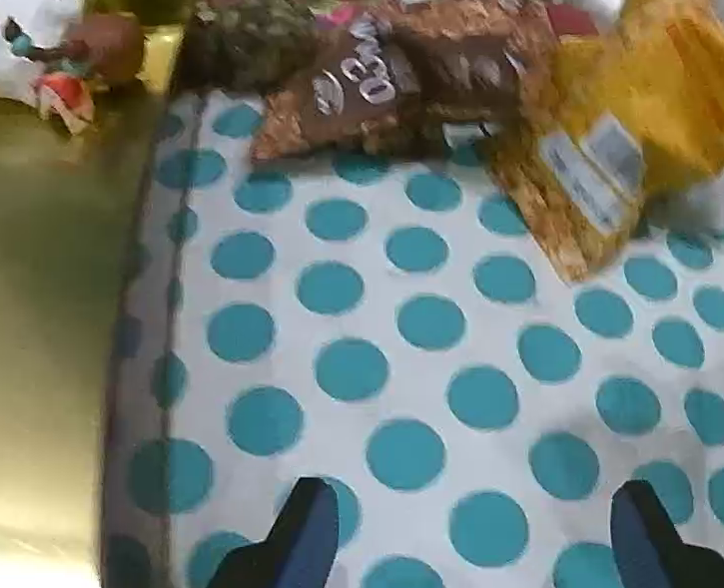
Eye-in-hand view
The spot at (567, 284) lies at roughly 22.7 cm from the camera.
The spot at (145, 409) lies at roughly 18.7 cm from the camera.
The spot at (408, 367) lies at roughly 20.1 cm from the camera.
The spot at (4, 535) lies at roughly 15.5 cm from the camera.
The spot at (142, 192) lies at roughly 17.0 cm from the camera.
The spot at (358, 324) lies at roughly 21.1 cm from the camera.
